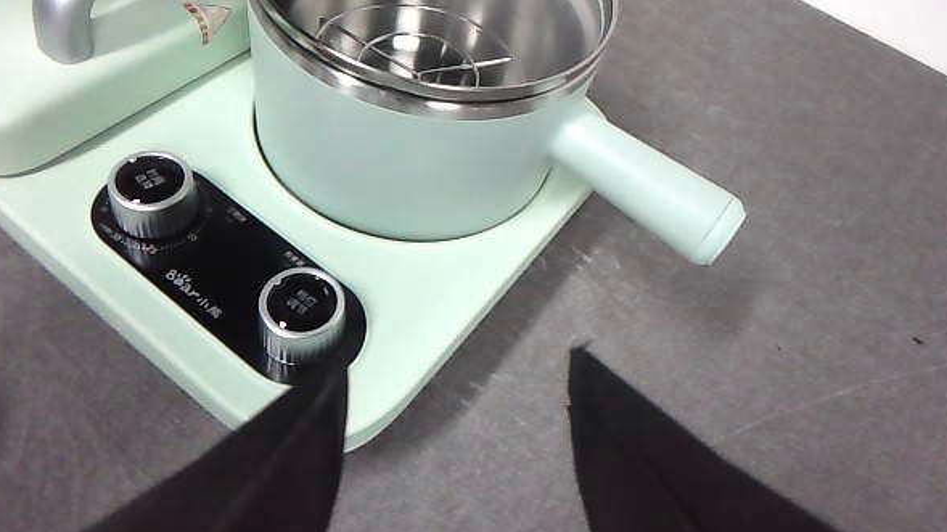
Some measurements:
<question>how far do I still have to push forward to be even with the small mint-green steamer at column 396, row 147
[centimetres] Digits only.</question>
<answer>16.7</answer>
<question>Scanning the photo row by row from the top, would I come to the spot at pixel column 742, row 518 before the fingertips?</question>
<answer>no</answer>
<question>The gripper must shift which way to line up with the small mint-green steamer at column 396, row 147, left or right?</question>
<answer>left</answer>
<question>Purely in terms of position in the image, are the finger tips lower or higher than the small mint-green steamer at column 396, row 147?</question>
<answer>lower</answer>
